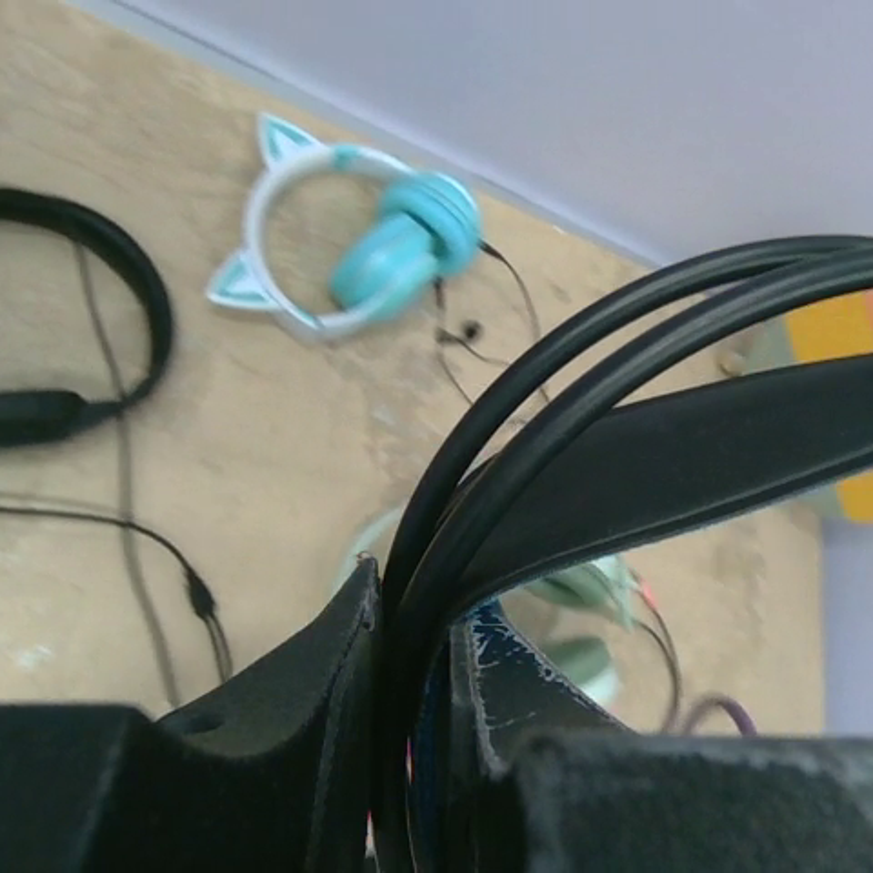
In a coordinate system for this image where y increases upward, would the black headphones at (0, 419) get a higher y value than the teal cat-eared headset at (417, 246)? No
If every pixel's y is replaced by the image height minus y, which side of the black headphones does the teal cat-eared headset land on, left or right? Right
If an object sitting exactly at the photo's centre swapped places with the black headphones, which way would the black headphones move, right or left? Right
